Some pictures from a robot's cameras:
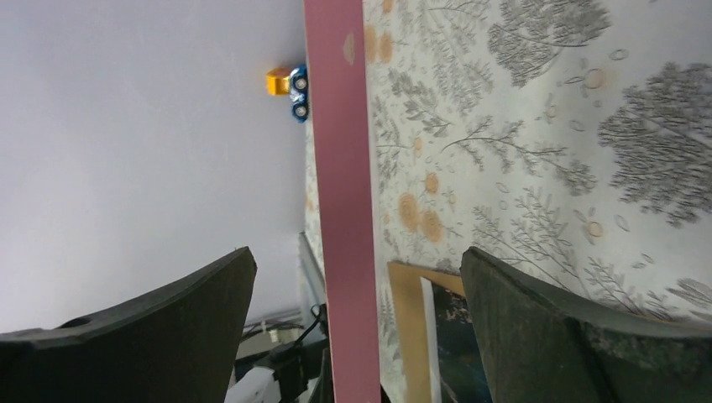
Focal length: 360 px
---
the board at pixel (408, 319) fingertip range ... 10.3 inches
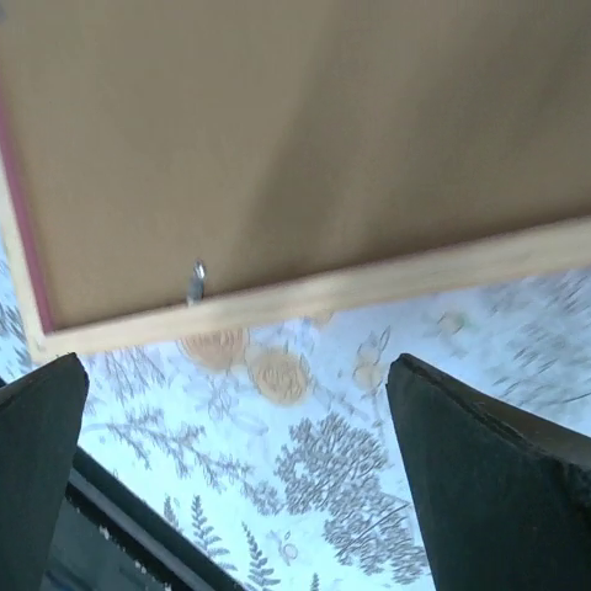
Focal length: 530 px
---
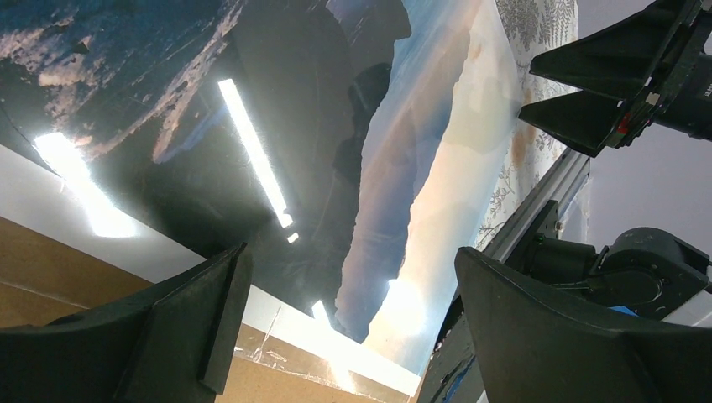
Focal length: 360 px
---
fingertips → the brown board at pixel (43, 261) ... 4.0 inches
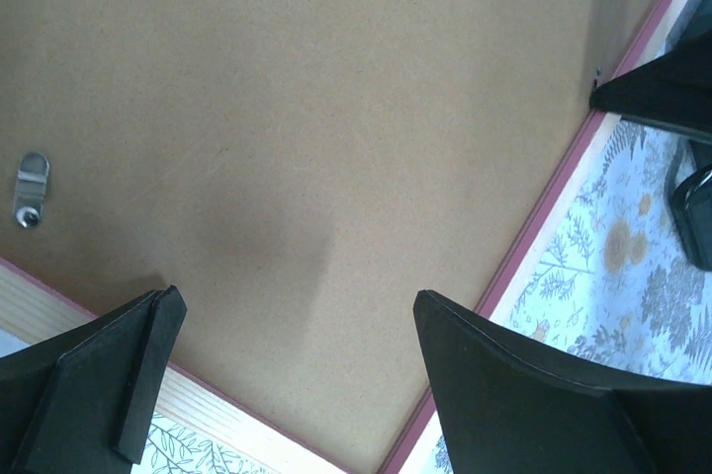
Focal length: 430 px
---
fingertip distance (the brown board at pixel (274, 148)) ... 2.4 inches
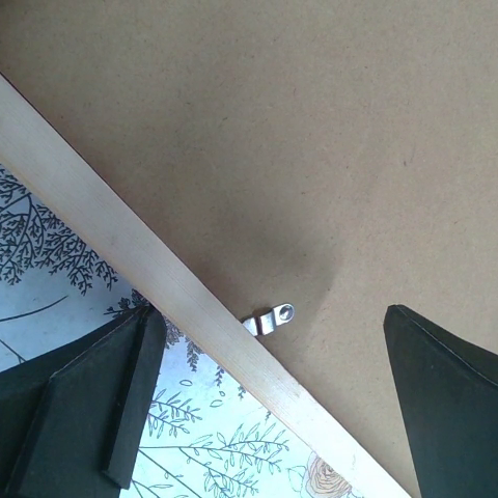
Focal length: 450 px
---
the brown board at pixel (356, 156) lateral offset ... right: 1.3 inches
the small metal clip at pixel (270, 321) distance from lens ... 6.6 inches
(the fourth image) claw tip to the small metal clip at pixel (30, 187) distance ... 3.6 inches
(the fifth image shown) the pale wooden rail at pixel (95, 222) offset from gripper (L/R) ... left: 1.9 inches
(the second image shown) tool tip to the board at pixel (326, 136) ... 4.9 inches
